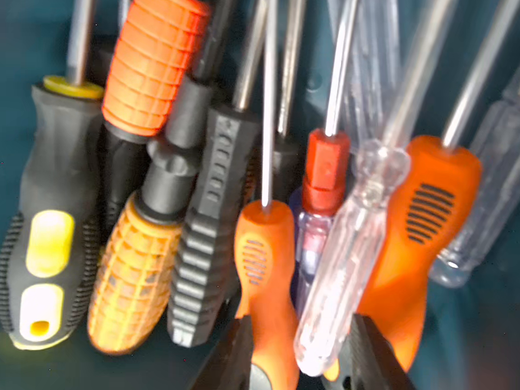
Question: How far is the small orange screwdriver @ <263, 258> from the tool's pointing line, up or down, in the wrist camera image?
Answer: up 2.4 centimetres

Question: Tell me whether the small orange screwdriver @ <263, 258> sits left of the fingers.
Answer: yes

